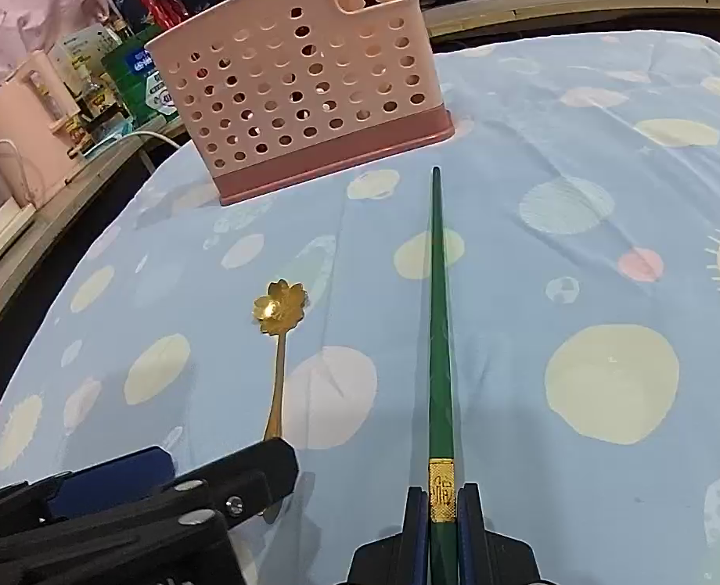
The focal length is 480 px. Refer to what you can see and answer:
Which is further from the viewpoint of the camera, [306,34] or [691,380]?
[306,34]

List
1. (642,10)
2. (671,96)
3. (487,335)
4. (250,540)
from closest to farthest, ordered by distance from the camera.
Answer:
(250,540) → (487,335) → (671,96) → (642,10)

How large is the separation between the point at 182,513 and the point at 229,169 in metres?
0.30

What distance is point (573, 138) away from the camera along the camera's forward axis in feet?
0.87

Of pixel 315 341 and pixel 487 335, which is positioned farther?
pixel 315 341

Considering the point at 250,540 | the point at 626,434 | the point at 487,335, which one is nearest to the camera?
the point at 626,434

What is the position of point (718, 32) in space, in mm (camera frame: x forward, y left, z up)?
(553, -544, 472)

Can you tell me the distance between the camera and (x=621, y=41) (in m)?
0.42

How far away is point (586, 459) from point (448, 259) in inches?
4.51

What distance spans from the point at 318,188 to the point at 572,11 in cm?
48.3

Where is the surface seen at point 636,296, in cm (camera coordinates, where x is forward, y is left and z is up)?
(16.1, -10.2, 0.2)

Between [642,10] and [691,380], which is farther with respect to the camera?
[642,10]

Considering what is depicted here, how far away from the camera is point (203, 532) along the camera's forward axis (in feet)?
0.26

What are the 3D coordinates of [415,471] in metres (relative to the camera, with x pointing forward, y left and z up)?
(0.145, -0.017, -0.056)

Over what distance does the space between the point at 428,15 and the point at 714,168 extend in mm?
608

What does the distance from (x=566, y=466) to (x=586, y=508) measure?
15mm

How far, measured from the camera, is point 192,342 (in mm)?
248

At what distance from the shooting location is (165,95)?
0.76 m

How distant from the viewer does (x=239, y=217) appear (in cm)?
33.7

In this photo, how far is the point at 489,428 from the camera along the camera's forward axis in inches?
5.76

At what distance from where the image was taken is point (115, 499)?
157mm

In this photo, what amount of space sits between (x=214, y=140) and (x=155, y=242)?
0.319 ft

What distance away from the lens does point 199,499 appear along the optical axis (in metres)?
0.10
